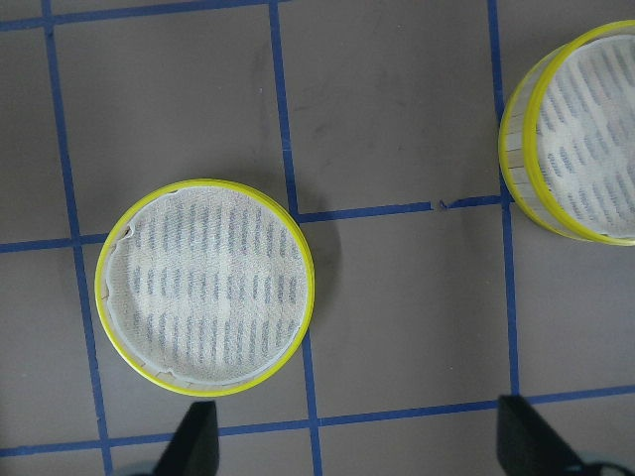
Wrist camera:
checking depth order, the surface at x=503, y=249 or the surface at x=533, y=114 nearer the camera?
The surface at x=533, y=114
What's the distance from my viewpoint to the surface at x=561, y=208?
Around 45.7 centimetres
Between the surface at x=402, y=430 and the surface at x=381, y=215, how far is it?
Around 25.5 centimetres
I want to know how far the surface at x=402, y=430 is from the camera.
Around 54.0 centimetres
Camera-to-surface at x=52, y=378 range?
Around 52.6 centimetres
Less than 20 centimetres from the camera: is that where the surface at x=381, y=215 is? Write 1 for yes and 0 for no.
0
